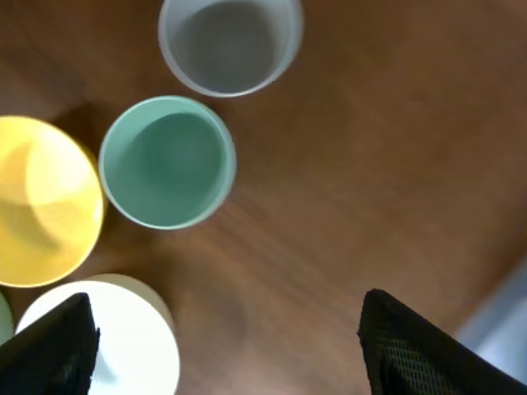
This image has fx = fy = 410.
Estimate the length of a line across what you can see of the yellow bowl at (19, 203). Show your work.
Real span ≈ 12.0 cm
Edges: (19, 117), (19, 286)
Span in the image = 286 - 117 = 169 px
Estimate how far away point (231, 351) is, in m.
0.336
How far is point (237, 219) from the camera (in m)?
0.324
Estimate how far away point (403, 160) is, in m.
0.315
